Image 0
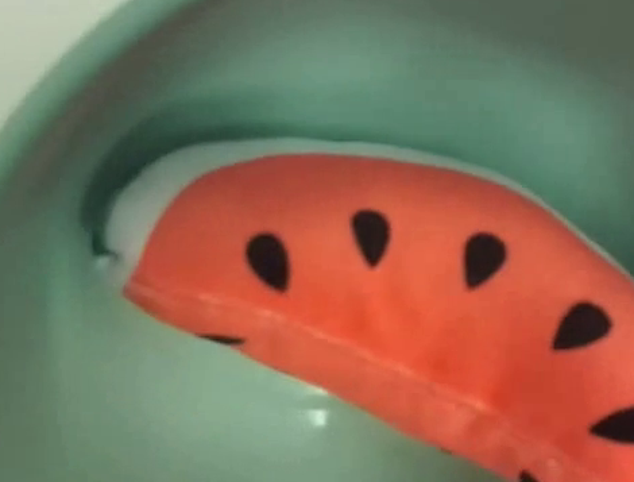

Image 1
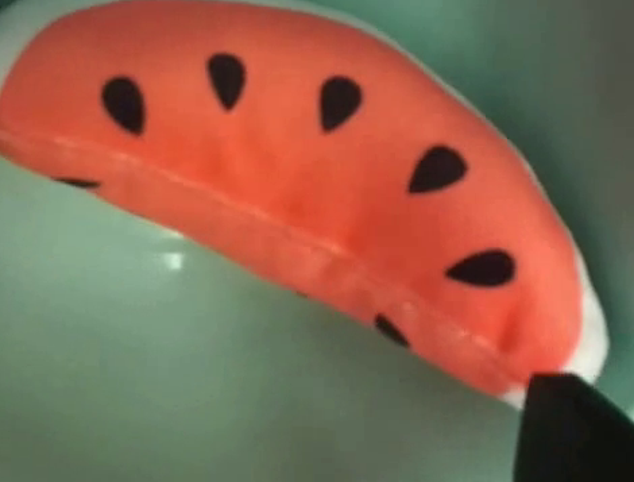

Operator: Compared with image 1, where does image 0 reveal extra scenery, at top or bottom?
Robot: top
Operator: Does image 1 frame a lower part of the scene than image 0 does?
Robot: yes
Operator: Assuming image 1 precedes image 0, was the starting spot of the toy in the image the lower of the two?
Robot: no
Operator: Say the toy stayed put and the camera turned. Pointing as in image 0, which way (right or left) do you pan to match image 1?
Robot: right
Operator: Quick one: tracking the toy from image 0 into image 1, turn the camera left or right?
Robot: left
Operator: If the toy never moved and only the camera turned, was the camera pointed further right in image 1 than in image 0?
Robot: yes
